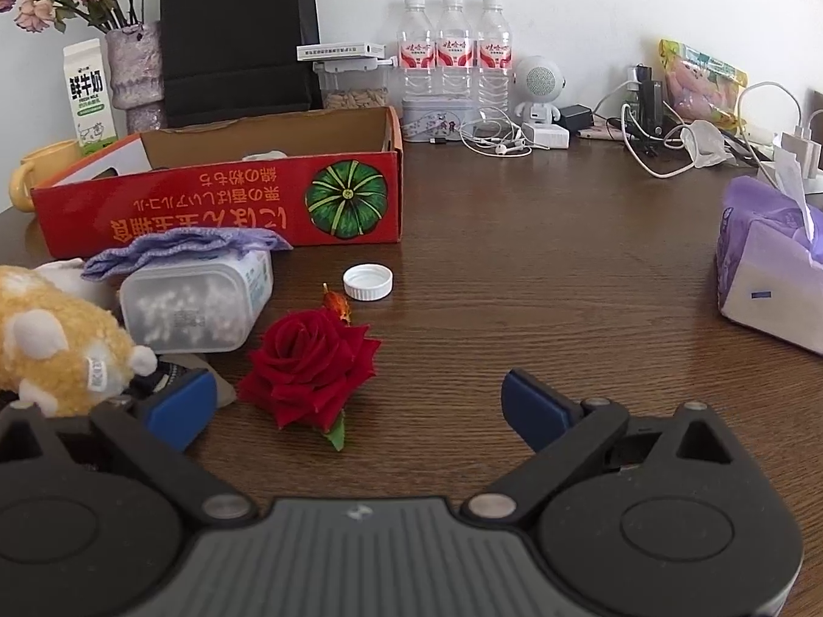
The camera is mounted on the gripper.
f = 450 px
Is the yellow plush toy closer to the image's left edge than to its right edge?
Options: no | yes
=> yes
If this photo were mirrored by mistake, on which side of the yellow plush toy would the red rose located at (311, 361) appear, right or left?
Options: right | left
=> left
